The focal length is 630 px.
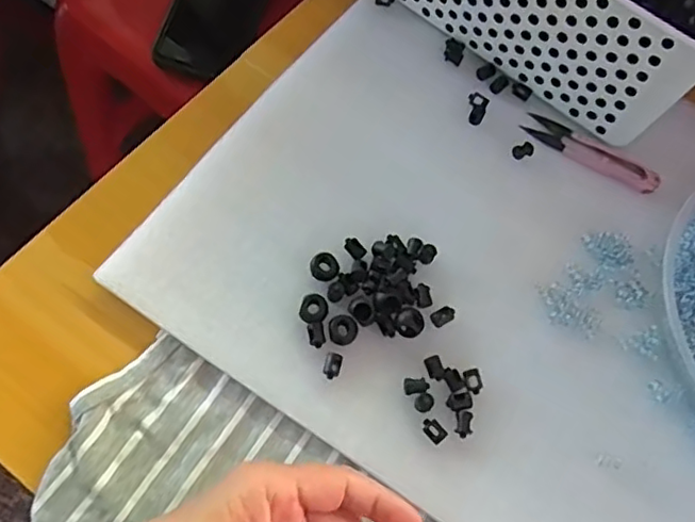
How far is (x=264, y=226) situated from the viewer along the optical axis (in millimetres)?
402

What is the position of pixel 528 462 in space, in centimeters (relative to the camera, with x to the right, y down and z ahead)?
(10.4, 11.6, 36.4)

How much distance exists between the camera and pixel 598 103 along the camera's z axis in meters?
0.438

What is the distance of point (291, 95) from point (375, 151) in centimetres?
7.2

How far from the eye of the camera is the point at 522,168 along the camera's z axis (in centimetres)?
44.1

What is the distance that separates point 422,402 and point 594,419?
104 millimetres

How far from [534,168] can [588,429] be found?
0.179 m

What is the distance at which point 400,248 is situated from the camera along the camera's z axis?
397mm

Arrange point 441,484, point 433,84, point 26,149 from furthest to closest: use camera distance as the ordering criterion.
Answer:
point 26,149, point 433,84, point 441,484

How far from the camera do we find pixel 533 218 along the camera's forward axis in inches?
16.70

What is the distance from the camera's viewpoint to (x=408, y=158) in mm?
429

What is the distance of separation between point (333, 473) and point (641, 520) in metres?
0.189

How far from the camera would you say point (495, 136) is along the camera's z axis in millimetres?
449

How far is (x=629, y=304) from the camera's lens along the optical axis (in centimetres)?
40.7

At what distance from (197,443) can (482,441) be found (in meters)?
0.162

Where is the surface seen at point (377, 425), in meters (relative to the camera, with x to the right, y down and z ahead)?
(0.017, 0.094, 0.361)

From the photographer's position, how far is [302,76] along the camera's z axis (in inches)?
17.72

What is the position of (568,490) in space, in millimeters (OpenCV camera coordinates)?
(126, 131, 361)

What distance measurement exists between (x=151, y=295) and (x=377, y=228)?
0.472 ft

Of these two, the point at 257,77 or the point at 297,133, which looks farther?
the point at 257,77

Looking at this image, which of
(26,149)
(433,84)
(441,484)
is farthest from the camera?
(26,149)

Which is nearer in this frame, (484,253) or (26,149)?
(484,253)

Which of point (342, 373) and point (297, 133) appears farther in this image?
point (297, 133)
